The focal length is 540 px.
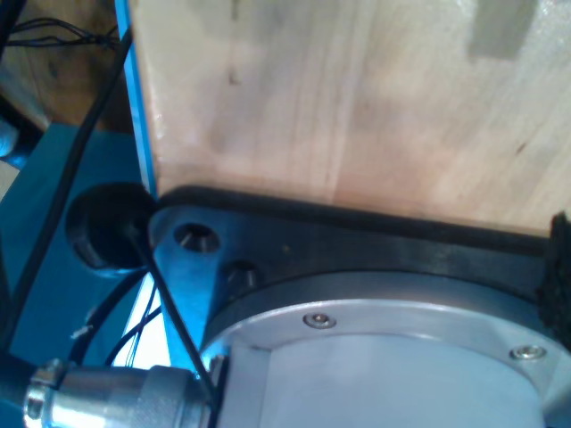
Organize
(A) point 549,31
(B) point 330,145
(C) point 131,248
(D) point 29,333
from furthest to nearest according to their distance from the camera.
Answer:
(D) point 29,333, (C) point 131,248, (B) point 330,145, (A) point 549,31

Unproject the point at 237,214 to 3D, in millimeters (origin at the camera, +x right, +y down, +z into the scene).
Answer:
(-10, -1, 124)

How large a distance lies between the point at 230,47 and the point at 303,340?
8.0 centimetres

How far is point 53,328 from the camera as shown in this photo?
986 mm

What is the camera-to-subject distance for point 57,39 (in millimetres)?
1046

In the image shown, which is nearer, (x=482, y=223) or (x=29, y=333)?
(x=482, y=223)

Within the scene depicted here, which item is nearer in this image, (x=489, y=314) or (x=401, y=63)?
(x=401, y=63)

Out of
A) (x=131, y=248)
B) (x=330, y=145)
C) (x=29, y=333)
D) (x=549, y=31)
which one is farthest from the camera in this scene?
(x=29, y=333)

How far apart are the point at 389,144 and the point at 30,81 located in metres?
1.21

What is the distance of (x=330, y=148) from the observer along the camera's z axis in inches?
4.39

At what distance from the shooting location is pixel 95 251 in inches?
5.32

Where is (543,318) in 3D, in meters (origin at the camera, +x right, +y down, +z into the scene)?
(0.063, 0.024, 0.132)

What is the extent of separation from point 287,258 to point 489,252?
0.05m

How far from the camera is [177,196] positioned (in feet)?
0.41

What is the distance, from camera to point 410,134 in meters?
0.11

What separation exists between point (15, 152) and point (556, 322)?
1.41 metres

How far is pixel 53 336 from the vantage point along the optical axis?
0.98 metres

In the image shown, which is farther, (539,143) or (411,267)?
(411,267)

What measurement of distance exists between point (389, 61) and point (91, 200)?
3.22 inches

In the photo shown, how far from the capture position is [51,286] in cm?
102.7

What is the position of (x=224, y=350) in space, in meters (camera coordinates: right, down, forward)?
(-0.017, 0.037, 0.153)

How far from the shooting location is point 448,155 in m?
0.11
